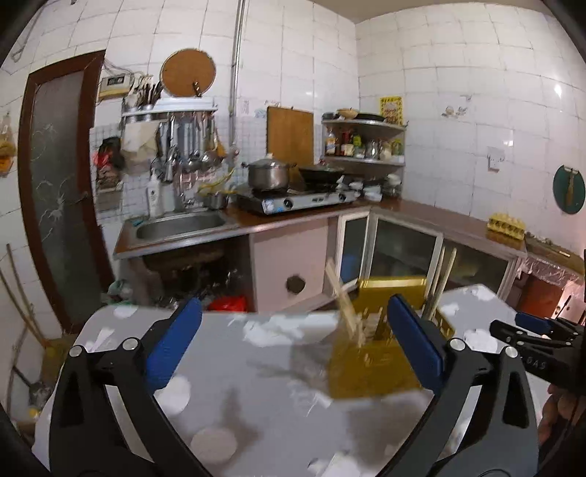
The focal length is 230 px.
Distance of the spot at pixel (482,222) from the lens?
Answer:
It's roughly 123.0 centimeters from the lens.
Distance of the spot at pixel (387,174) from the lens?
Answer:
It's roughly 190.4 centimeters from the lens.
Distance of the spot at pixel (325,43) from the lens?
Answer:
It's roughly 153.8 centimeters from the lens.
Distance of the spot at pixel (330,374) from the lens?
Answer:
It's roughly 29.9 centimeters from the lens.
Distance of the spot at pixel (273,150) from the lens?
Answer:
It's roughly 156.3 centimeters from the lens.
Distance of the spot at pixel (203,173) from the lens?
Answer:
It's roughly 130.5 centimeters from the lens.
